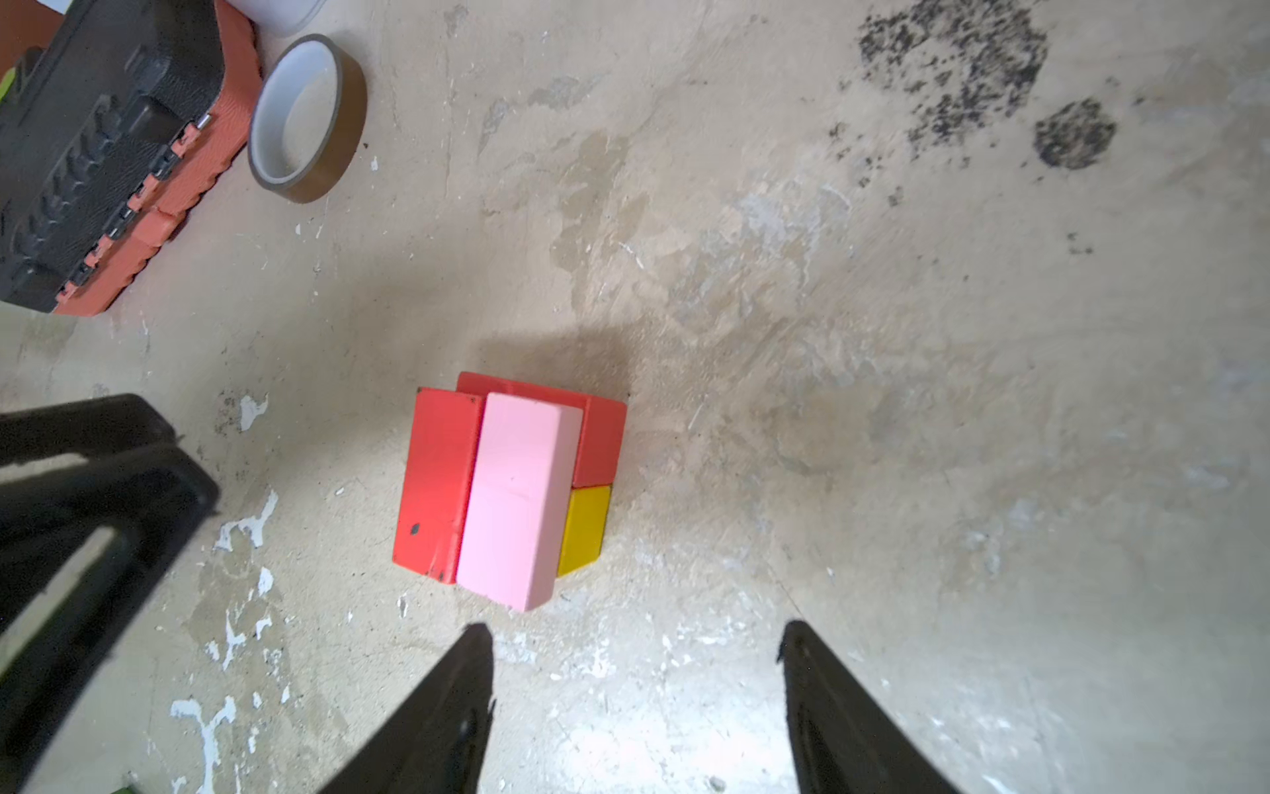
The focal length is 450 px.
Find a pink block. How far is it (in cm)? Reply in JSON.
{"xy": [526, 450], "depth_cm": 14.0}
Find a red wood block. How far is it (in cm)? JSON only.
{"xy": [447, 415], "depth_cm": 15.5}
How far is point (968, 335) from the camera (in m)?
0.135
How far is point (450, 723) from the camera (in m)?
0.076
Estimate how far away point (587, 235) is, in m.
0.193
